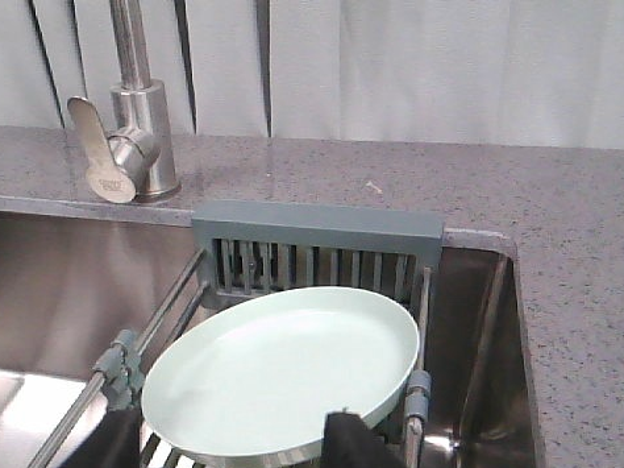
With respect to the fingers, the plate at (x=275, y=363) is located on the right.
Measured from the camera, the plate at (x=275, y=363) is 18.0 in away.
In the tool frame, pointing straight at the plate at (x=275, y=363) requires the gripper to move down.
